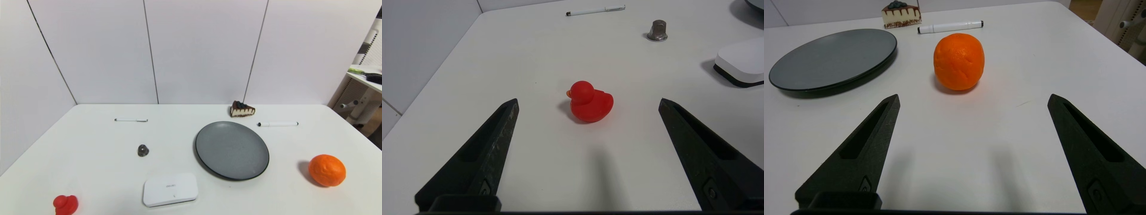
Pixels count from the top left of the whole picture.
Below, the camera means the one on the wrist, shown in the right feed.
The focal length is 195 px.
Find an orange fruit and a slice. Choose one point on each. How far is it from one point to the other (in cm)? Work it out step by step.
Orange fruit: pixel (959, 60), depth ≈ 25.3 cm
Slice: pixel (901, 15), depth ≈ 48.3 cm
Difference in the image plane ≈ 22.4 cm
Depth difference = 48.3 − 25.3 = 23.0 cm
Straight-line distance = √(difference in the image plane² + depth difference²) = √(22.4² + 23.0²) = 32.1 cm
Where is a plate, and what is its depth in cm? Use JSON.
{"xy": [833, 58], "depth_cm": 39.1}
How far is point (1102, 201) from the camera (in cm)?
7.5
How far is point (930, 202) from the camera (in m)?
0.18
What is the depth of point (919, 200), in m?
0.18
